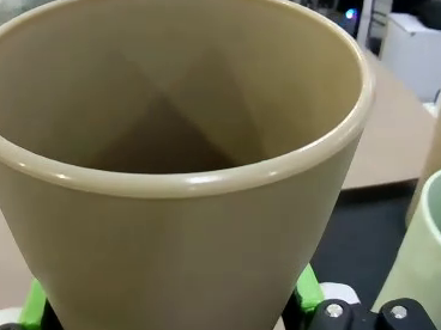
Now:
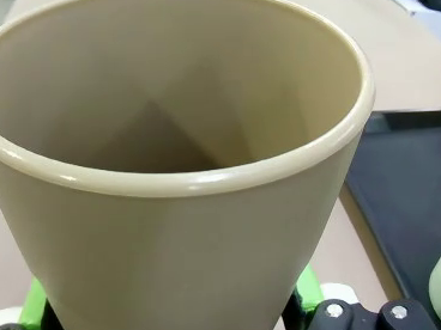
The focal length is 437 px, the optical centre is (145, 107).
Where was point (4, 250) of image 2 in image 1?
hidden
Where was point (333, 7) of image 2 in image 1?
hidden
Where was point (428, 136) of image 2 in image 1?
[378, 207]
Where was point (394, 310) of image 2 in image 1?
on the gripper
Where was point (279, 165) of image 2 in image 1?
on the gripper
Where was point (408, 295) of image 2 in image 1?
out of view
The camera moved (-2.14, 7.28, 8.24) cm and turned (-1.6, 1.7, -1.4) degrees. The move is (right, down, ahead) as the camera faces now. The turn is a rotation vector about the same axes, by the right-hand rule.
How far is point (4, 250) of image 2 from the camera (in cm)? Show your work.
Same point in image 1: hidden, so can't triangulate
Estimated depth ≈ 24.1 cm
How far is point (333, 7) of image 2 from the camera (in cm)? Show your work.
Same point in image 1: hidden, so can't triangulate
Estimated depth ≈ 58.8 cm
